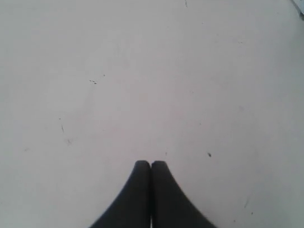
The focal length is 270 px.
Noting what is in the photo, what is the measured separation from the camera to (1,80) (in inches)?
11.60

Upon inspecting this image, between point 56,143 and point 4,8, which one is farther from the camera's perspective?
point 4,8

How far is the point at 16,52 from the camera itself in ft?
1.067

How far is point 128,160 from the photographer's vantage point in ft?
0.823

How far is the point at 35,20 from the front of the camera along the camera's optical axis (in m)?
0.368

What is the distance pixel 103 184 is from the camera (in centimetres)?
23.5

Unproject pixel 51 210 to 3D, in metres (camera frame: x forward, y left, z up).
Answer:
(0.218, 0.078, -0.076)

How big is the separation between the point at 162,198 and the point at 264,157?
0.207 m

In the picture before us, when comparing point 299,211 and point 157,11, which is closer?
point 299,211

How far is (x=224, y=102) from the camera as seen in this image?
1.012 feet

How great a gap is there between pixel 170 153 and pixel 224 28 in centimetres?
23.1

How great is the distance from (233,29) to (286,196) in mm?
249

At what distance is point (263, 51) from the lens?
37.2cm

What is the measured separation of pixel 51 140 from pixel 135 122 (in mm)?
81

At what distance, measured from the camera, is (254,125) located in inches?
11.40

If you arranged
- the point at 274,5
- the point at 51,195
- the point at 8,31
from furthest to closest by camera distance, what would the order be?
the point at 274,5 > the point at 8,31 > the point at 51,195

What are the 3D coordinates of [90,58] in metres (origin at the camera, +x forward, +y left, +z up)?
(0.333, 0.074, 0.068)

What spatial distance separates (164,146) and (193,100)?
73mm

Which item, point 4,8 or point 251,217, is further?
point 4,8

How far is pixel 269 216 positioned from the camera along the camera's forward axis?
0.753ft

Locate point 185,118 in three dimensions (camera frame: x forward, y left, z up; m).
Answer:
(0.288, -0.035, -0.005)

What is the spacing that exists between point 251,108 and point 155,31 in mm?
170

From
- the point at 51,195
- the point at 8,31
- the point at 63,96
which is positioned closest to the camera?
the point at 51,195
